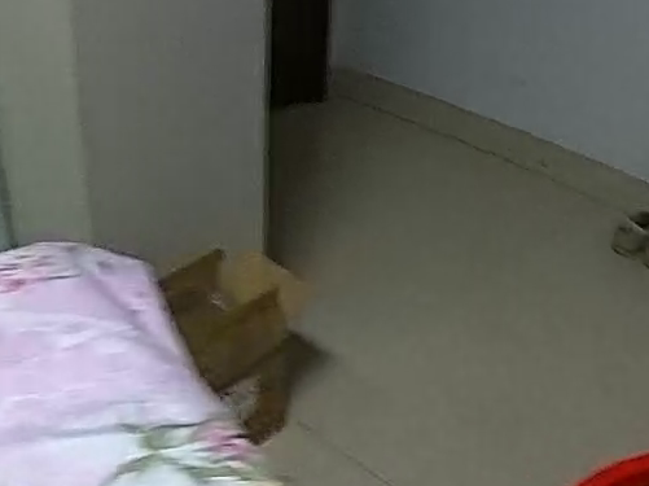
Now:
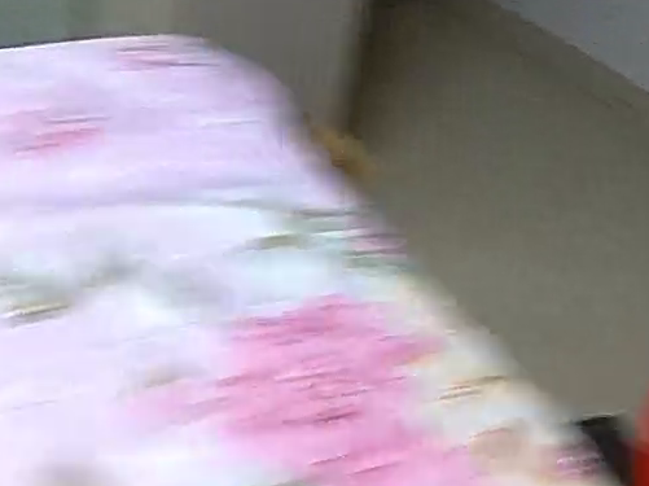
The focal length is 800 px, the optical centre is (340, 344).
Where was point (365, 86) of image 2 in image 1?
[283, 203]
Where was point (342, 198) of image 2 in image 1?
[201, 404]
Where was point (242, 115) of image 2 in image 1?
[107, 327]
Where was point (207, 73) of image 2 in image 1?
[74, 284]
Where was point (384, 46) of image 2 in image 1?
[308, 154]
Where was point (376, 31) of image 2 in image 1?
[287, 146]
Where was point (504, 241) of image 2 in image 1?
[451, 333]
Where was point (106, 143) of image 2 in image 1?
out of view
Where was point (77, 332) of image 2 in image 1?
out of view
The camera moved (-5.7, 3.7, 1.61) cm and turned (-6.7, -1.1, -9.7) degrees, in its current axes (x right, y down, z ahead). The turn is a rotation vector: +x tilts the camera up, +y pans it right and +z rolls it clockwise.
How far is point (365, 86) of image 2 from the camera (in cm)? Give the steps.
Same point in image 1: (283, 203)
Lens distortion: too large to triangulate
Estimated depth ≈ 183.1 cm
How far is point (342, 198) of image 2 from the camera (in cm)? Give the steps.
Same point in image 1: (201, 404)
Lens distortion: small
With the camera's turn undone = (201, 404) rotated by (6.7, 1.1, 9.7) degrees = (217, 288)
Parallax in x = 217 - 342 = -125 px
Pixels from centre = 217 - 340 = -123 px
Depth = (focal length · move right - pixels from centre · move ahead) / parallax = (800 · (-5.7) - (-123) · 1.61) / (-125) = (-4560 - (-198.03)) / (-125) = -4361.97 / (-125) = 34.9 cm
